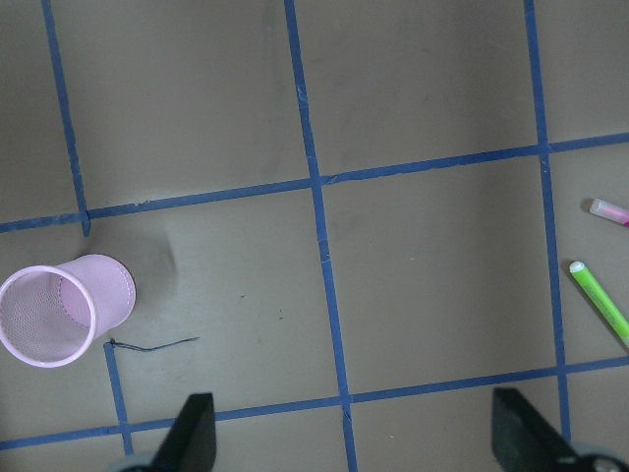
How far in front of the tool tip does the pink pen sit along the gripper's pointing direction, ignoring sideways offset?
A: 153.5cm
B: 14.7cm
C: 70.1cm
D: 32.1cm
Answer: D: 32.1cm
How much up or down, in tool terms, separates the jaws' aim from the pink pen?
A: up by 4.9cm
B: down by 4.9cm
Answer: A: up by 4.9cm
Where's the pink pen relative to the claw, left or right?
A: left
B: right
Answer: B: right
